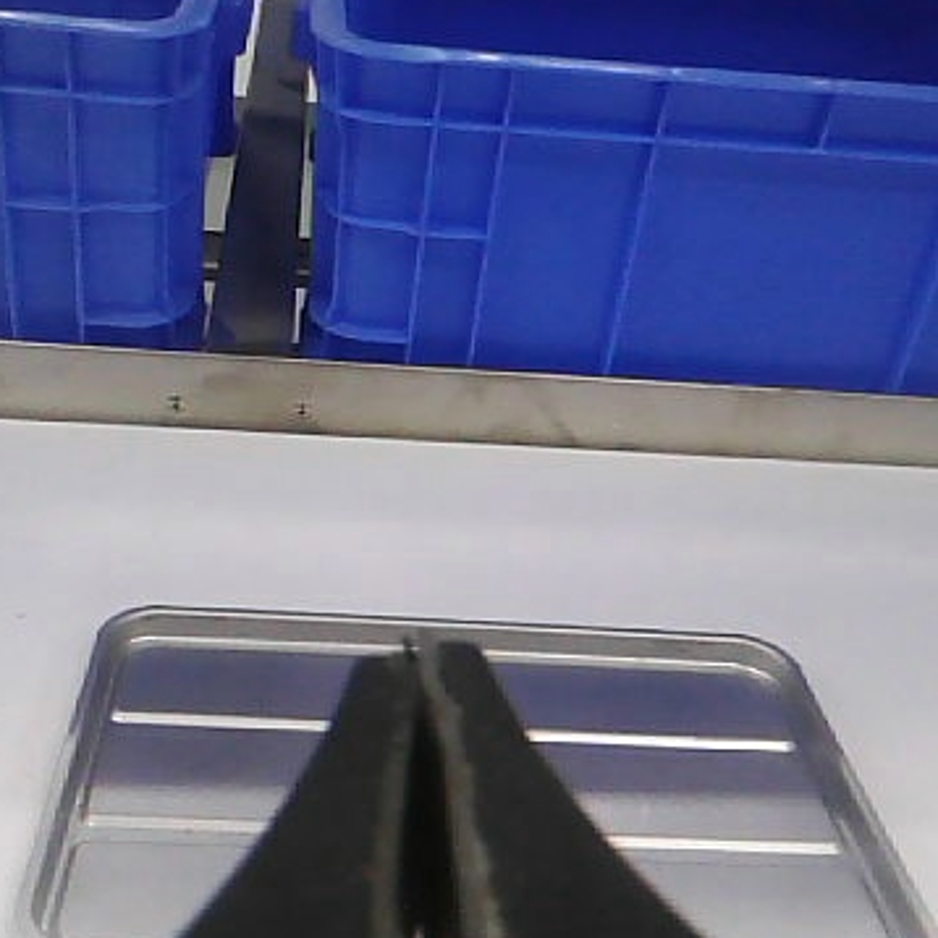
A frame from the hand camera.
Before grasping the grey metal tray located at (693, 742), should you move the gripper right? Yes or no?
yes

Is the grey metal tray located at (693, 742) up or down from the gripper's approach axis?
The gripper should go down.

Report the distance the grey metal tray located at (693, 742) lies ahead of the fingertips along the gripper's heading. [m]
0.252 m more.

